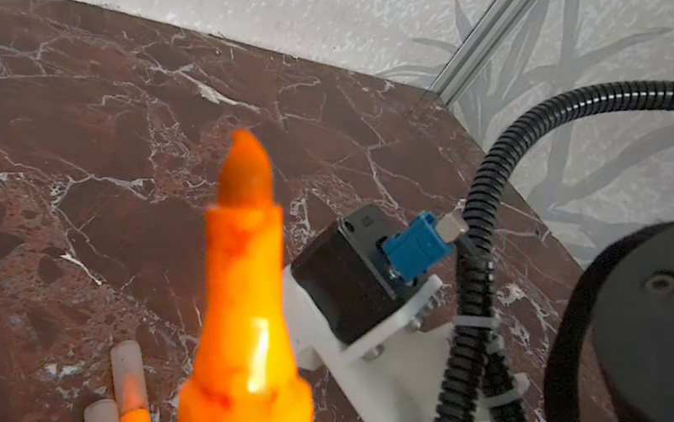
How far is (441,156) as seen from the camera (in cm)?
71.0

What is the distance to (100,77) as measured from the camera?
1.397 ft

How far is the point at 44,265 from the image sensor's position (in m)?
0.286

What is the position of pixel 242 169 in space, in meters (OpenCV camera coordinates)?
(-0.010, -0.004, 0.059)

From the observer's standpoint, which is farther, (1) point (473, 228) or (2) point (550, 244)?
(2) point (550, 244)

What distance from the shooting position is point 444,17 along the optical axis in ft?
2.715

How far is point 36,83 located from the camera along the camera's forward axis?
0.379 meters

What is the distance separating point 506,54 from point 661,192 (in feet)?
0.895

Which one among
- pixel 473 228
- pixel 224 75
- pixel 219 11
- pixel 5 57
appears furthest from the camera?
pixel 219 11

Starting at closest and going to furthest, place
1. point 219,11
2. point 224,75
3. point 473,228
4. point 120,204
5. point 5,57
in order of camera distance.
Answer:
point 473,228 → point 120,204 → point 5,57 → point 224,75 → point 219,11

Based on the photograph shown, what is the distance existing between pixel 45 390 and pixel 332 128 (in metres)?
0.406

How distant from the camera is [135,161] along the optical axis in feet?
1.267

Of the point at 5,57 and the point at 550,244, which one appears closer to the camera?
the point at 5,57

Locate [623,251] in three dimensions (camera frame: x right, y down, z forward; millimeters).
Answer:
(59, 8, 132)

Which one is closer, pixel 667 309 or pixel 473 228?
pixel 667 309

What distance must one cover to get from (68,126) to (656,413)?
370 millimetres

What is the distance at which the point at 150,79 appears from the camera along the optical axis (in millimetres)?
464

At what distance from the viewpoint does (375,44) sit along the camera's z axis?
79.2 centimetres

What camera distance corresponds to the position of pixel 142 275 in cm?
32.2

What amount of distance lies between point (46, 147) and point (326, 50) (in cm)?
46.7

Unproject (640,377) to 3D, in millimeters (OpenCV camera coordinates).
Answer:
(50, 27, 105)

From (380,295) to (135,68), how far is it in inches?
14.79

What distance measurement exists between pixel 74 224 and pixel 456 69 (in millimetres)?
698
